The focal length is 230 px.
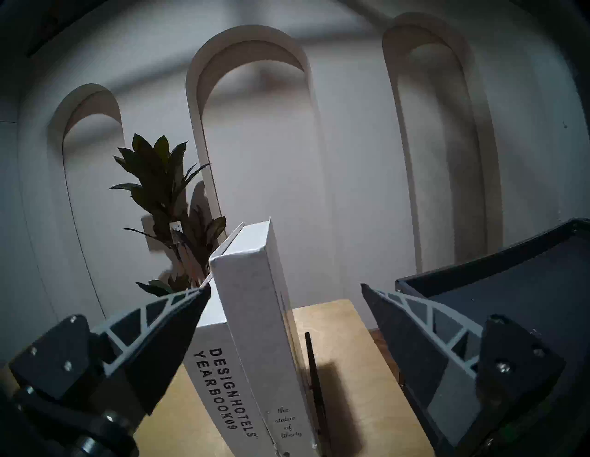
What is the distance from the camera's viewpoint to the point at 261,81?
147.3 cm

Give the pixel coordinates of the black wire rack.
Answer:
(314, 377)

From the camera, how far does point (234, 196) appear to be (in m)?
1.598

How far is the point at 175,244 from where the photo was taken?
1.301m

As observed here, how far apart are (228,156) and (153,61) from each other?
0.811m

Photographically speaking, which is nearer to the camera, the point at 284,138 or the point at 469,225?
the point at 284,138

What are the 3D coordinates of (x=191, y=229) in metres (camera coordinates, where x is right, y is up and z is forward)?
(-0.609, -0.015, 1.349)

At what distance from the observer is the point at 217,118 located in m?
1.510

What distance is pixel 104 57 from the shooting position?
1.227m

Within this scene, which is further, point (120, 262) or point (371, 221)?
point (120, 262)

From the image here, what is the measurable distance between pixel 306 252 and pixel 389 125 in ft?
3.355

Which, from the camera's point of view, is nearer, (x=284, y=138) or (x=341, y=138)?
(x=341, y=138)

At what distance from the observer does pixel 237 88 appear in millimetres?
1478

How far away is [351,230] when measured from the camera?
57.10 inches

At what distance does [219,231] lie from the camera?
1.371m

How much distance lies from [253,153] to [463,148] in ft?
5.273

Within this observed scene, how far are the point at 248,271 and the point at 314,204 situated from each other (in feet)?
4.881

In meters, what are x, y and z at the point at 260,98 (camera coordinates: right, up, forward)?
(-0.209, 0.895, 1.491)
